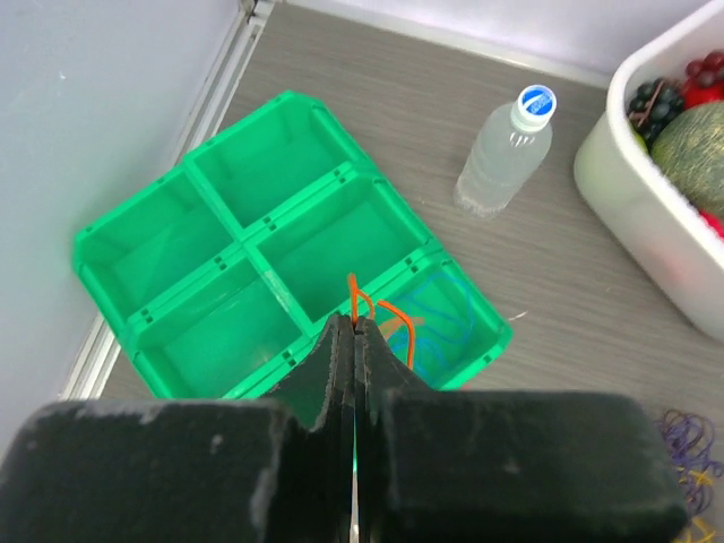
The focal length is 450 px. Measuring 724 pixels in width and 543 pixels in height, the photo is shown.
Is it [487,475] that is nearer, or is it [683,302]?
[487,475]

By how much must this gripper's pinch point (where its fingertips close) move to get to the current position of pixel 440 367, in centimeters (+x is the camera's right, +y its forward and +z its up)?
(9.0, 34.8, -8.6)

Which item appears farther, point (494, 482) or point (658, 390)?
point (658, 390)

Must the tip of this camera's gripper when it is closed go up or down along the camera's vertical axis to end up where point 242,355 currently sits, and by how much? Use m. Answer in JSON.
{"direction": "down", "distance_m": 0.075}

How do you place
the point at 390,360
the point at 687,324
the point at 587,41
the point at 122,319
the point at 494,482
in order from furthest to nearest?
the point at 587,41
the point at 687,324
the point at 122,319
the point at 390,360
the point at 494,482

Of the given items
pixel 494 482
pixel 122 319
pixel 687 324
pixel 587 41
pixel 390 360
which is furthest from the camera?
pixel 587 41

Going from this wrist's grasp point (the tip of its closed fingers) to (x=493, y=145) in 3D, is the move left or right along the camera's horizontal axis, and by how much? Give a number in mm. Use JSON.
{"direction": "right", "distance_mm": 119}

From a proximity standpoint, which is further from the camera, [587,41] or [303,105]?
[587,41]

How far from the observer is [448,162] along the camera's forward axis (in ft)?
1.829

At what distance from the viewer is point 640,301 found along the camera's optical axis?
0.514m

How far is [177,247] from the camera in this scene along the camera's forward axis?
1.749 feet

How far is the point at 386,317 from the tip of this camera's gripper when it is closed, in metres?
0.360

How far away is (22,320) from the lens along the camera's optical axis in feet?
1.473

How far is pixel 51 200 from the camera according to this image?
17.15 inches

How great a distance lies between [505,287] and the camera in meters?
0.520

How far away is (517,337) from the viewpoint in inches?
19.96

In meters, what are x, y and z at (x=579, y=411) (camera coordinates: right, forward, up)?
(0.017, 0.034, -0.011)

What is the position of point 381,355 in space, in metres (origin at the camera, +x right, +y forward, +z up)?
(0.004, 0.106, -0.019)

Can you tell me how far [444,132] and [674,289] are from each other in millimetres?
319

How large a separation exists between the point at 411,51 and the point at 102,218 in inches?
17.19

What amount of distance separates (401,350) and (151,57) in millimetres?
438

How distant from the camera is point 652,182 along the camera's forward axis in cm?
39.1

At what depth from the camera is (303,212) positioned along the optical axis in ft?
1.499

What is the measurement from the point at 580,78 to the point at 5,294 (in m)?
0.712

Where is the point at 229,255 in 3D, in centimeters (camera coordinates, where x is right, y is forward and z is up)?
(-13.6, 45.1, 1.9)

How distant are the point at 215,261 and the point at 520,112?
0.315 meters

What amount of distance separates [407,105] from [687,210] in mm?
338
